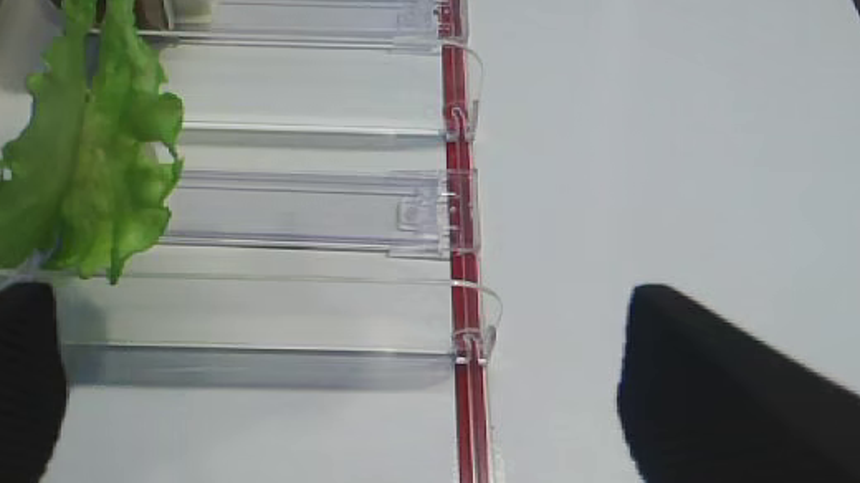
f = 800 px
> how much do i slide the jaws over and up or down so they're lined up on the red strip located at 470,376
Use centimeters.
4.6 centimetres to the right, 11.5 centimetres down
